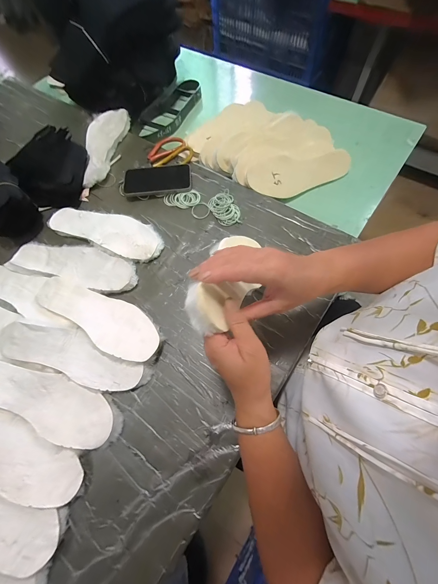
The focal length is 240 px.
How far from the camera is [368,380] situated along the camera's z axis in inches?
9.54

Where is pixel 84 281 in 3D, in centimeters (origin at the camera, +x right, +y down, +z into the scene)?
(-26.8, -2.1, 47.7)

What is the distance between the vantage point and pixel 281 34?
3.960 ft

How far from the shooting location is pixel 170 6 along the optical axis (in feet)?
2.250

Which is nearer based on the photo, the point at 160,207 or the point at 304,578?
the point at 304,578

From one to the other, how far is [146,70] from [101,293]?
0.707 meters

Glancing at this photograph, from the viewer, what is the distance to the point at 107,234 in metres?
0.516

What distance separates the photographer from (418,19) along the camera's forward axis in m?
0.832

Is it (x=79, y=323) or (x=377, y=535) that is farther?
(x=79, y=323)

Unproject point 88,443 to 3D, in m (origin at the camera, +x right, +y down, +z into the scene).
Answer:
(-0.200, 0.232, 0.369)

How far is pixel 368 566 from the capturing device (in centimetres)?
16.6

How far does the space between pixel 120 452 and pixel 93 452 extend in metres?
0.042

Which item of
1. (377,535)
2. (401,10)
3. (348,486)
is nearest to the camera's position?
(377,535)

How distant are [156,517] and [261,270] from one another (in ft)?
1.224

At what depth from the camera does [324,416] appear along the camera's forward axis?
261 millimetres

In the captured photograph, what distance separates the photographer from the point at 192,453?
36.1 centimetres

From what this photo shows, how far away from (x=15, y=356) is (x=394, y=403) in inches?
21.81

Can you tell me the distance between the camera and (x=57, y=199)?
0.569 meters

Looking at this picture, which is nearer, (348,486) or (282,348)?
(348,486)

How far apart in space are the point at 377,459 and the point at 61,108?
3.463ft

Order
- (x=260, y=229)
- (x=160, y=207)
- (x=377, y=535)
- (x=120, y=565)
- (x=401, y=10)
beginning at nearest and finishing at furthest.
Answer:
(x=377, y=535) < (x=120, y=565) < (x=260, y=229) < (x=160, y=207) < (x=401, y=10)

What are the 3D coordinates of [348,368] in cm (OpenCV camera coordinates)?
(14.2, 8.4, 26.2)

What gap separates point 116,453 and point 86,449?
45 mm
